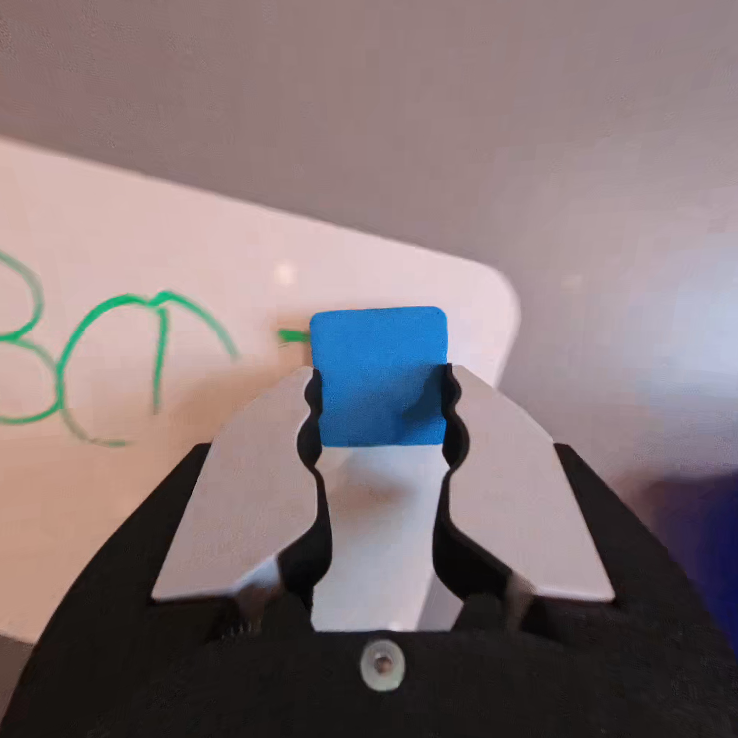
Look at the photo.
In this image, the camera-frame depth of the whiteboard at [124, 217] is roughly 16.5 cm.
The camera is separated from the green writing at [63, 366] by 17.6 cm.
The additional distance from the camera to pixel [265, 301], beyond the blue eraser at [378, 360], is 2.6 cm.
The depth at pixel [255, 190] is 15.8 cm.
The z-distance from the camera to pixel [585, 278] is 14.7 cm.
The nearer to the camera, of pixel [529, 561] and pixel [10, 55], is pixel [529, 561].
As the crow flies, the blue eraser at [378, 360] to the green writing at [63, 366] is 14.4 cm.
